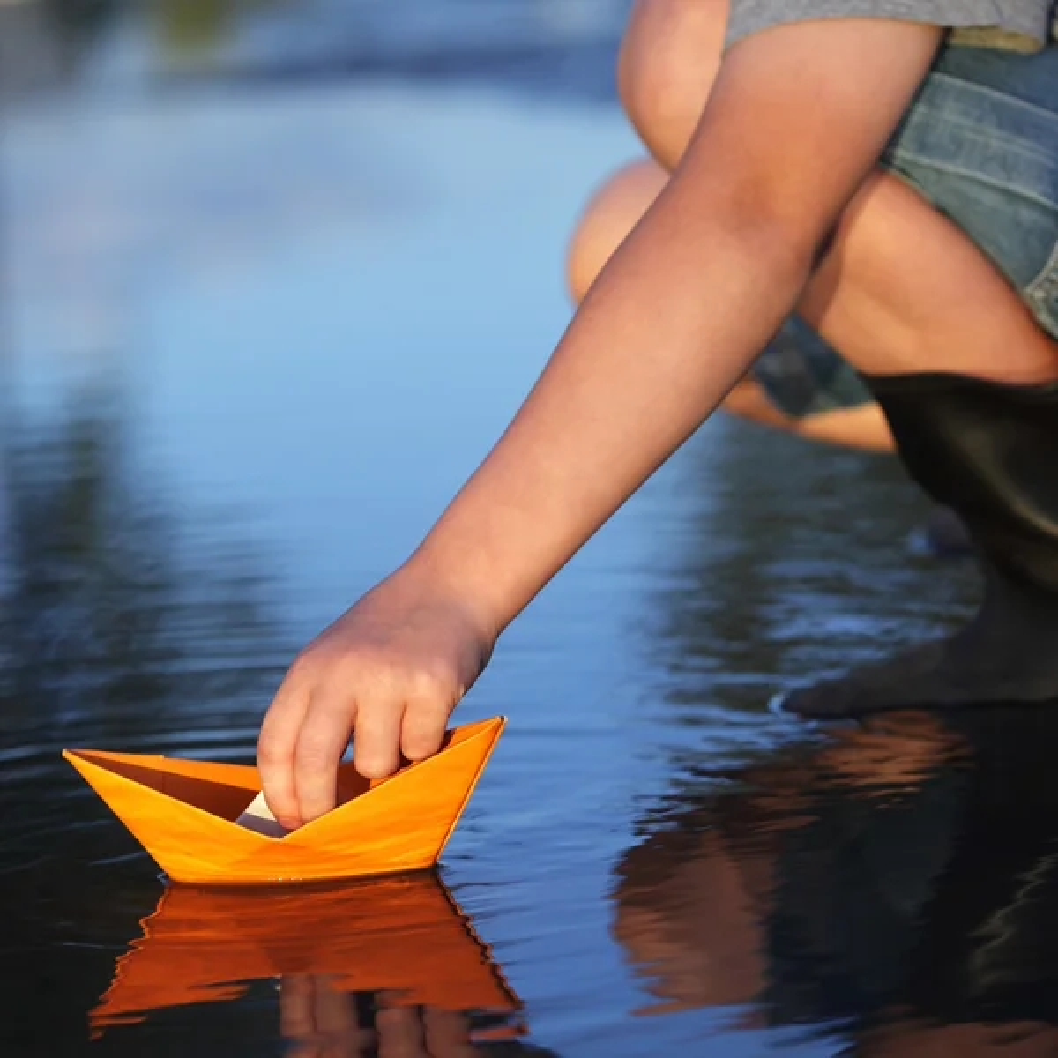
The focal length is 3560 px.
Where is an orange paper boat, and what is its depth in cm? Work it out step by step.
Position in the image: (311, 850)
Opposite edges: (120, 819), (462, 808)
Size in pixels = √((462 - 120)² + (819 - 808)²) = 342 px
Actual size ≈ 15.5 cm
Distance from the camera = focal length × actual size / size in pixels = 3560 × 15.5 / 342 = 161.3 cm
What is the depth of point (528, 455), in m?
1.581
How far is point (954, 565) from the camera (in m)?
2.294
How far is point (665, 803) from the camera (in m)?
1.744
